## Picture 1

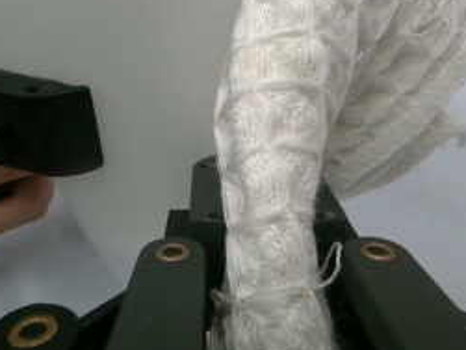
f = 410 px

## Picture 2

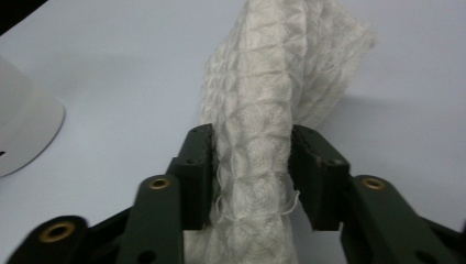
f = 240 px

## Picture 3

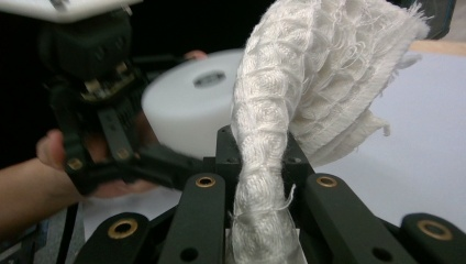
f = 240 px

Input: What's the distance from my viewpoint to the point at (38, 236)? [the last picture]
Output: In camera coordinates, the point at (38, 236) has a depth of 121.6 cm.
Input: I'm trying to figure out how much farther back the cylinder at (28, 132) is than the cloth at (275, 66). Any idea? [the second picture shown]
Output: The depth offset of the cylinder at (28, 132) relative to the cloth at (275, 66) is 9.7 cm.
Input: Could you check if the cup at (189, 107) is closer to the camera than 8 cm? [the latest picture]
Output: No
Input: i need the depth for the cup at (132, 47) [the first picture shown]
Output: The camera sees the cup at (132, 47) at a depth of 11.1 cm.
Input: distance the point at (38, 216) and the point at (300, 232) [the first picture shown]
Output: The straight-line distance between the point at (38, 216) and the point at (300, 232) is 16.9 cm.
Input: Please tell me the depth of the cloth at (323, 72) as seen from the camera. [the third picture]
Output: The camera sees the cloth at (323, 72) at a depth of 9.7 cm.
